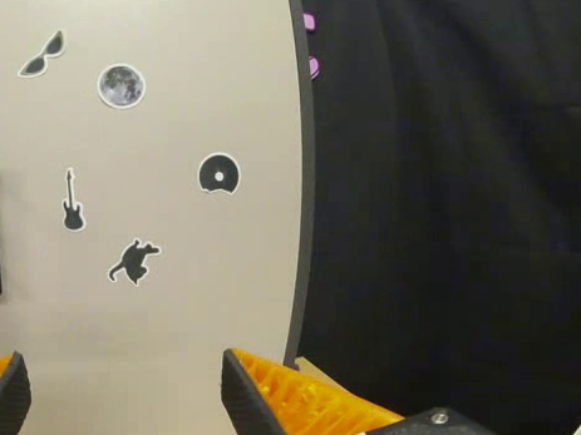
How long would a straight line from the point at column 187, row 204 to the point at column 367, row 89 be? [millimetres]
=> 977 millimetres.
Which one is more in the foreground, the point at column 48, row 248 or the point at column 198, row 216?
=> The point at column 48, row 248.
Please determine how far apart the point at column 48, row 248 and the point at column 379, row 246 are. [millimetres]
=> 1069 millimetres.
